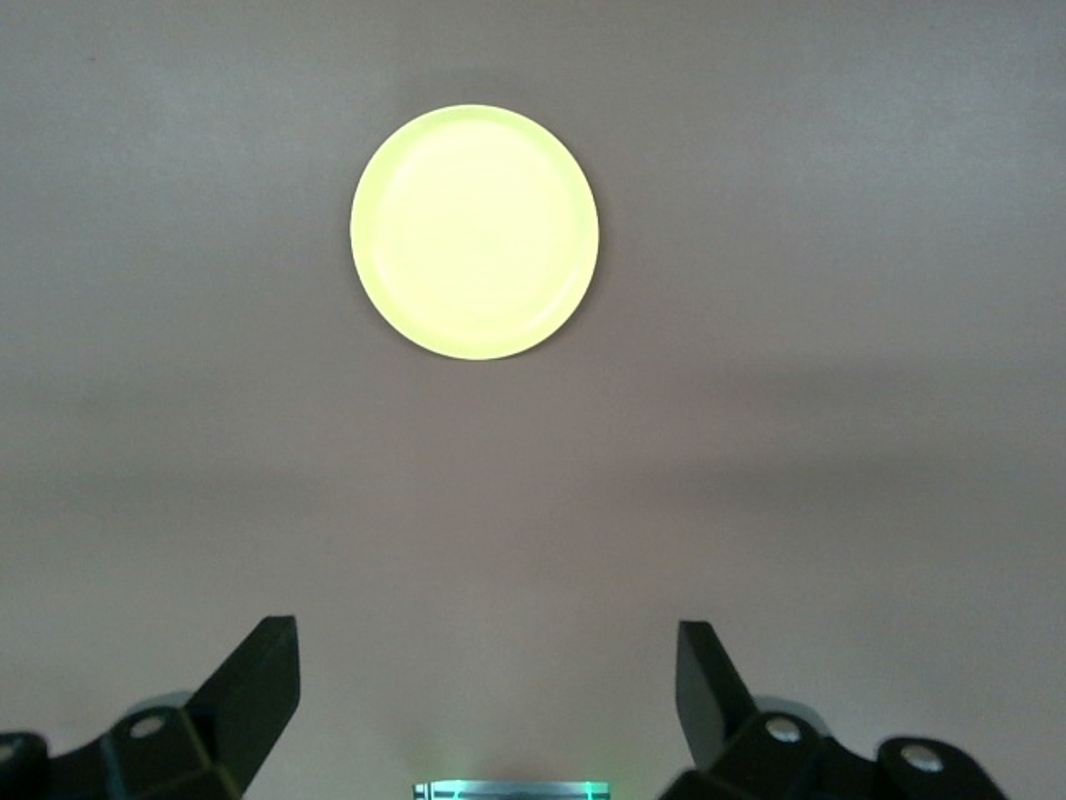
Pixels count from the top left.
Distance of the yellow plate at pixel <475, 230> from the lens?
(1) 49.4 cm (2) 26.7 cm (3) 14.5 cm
(1) 49.4 cm
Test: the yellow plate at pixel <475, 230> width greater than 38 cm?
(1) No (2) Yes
(1) No
